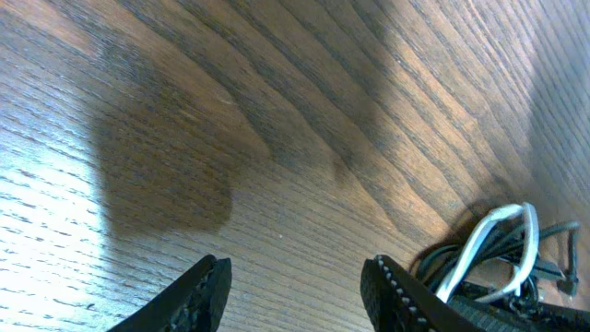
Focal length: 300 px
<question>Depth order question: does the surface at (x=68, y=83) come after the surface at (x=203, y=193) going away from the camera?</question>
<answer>No</answer>
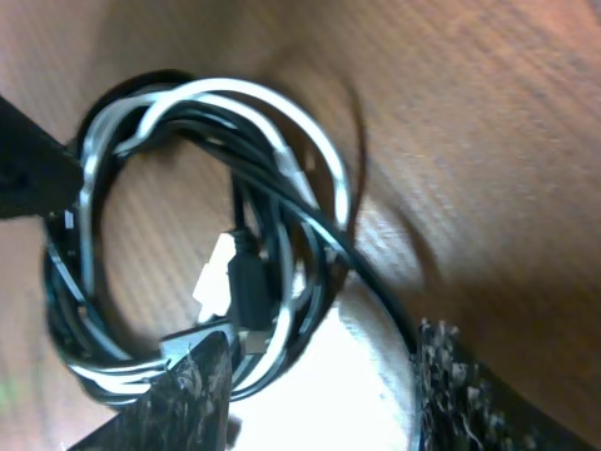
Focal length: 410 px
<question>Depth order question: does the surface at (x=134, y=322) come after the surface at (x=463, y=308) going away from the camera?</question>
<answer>Yes</answer>
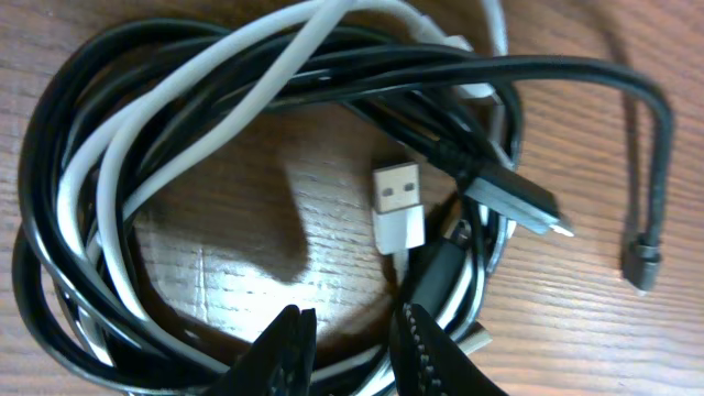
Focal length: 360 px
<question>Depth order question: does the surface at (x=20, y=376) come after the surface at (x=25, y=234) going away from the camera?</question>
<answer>Yes</answer>
